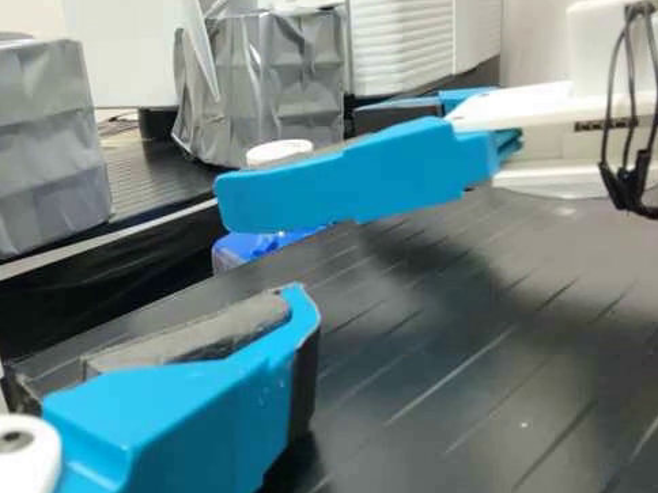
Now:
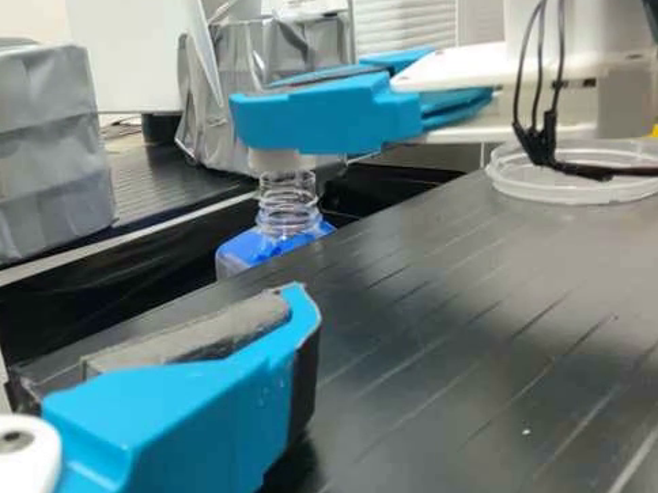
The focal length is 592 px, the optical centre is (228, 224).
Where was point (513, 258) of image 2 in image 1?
[510, 252]
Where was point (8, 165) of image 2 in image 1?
[3, 159]
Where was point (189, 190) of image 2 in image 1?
[186, 185]
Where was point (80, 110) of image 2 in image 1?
[76, 105]
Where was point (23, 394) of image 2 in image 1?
[19, 390]
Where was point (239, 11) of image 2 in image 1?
[235, 5]
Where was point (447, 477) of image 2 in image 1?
[445, 471]
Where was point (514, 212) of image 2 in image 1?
[512, 206]
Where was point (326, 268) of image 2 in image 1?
[324, 264]
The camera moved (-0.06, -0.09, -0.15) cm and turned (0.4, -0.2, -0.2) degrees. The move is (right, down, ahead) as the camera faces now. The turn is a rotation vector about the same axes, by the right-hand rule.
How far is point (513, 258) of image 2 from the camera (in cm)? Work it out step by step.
In image 1: (510, 252)
Lens distortion: small
Corrected for the turn = (510, 252) rotated by (-0.4, 0.2, 0.2) degrees = (513, 257)
Parallax in y = 257 - 258 = -1 px, too small to triangulate
Depth ~ 26.8 cm
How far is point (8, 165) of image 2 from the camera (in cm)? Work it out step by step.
In image 1: (3, 159)
Lens distortion: small
Corrected for the turn = (3, 159) rotated by (-0.4, 0.2, 0.2) degrees = (6, 162)
Parallax in y = 162 - 165 = -3 px, too small to triangulate
Depth ~ 32.5 cm
